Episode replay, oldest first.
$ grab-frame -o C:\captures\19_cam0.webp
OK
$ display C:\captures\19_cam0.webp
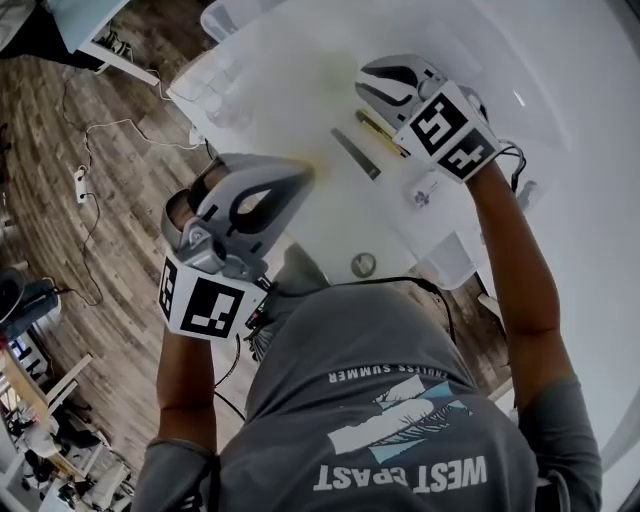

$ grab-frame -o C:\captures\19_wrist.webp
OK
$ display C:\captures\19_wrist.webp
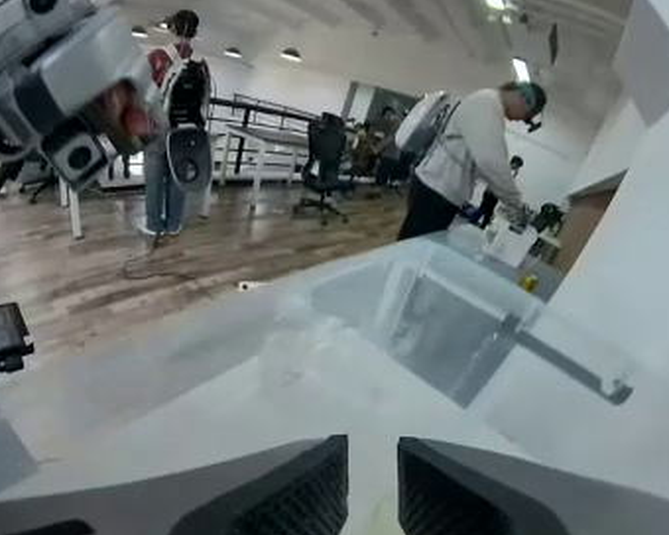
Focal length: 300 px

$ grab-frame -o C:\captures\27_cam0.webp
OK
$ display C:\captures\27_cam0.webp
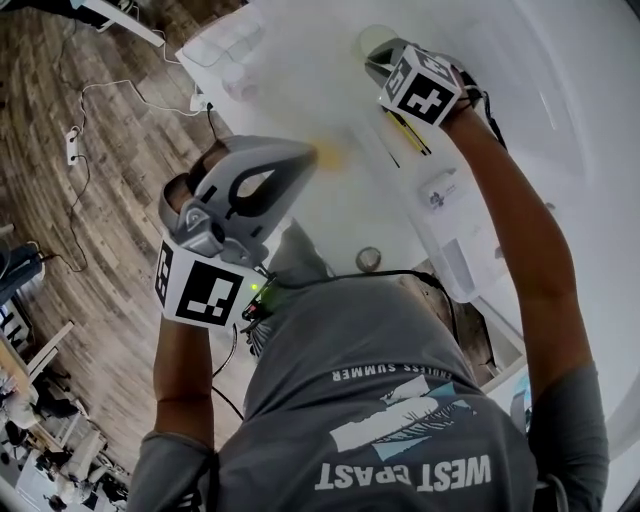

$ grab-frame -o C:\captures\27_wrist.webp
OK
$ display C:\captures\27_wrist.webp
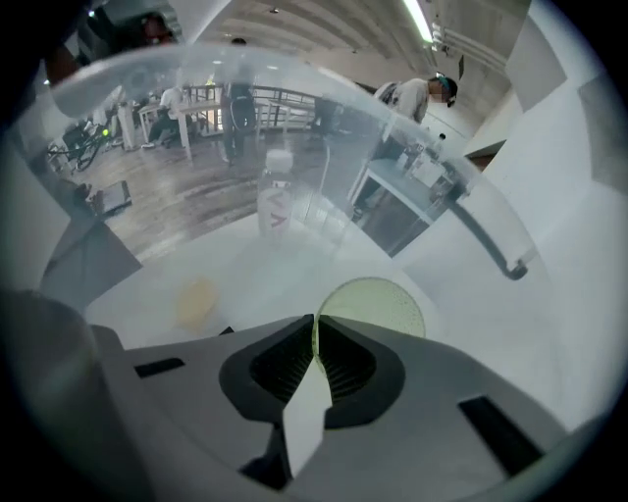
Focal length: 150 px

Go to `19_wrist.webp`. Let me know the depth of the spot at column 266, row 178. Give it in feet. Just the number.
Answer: 13.2
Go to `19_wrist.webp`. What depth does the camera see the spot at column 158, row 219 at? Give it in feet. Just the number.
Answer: 6.9
